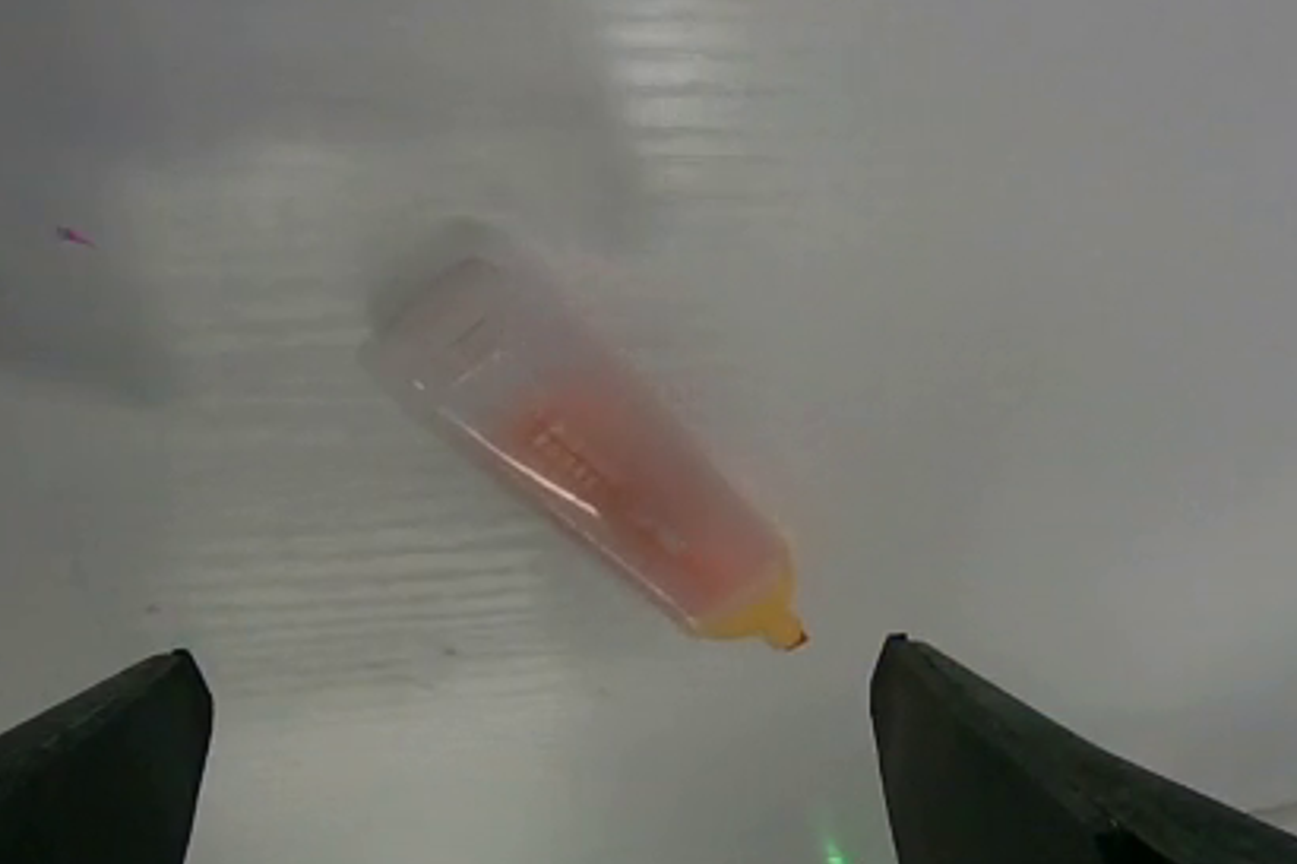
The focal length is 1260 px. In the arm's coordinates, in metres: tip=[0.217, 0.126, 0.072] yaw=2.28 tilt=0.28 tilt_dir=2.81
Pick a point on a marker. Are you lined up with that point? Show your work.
Marker: pixel (583, 447)
Going straight down, the gripper lands at: (458, 407)
Error right in the picture ≈ 0.018 m
Error up in the picture ≈ -0.009 m
Picture right, in the arm's axes = (cos(yaw), sin(yaw)) = (cos(2.28), sin(2.28)) = (-0.651, 0.759)
Picture up, in the arm's axes = (-sin(yaw), cos(yaw)) = (-0.759, -0.651)
Move = error right × picture right + error up × picture up = 0.018 × (-0.651, 0.759) + (-0.009) × (-0.759, -0.651) = (-0.005, 0.020) m
Target = tip + move = (0.217, 0.126) + (-0.005, 0.020) = (0.212, 0.146) m
Distance to move = √((-0.005)² + 0.020²) = 0.021 m
Lined up (within 0.02 m)? 0.021 ≥ 0.02, so no
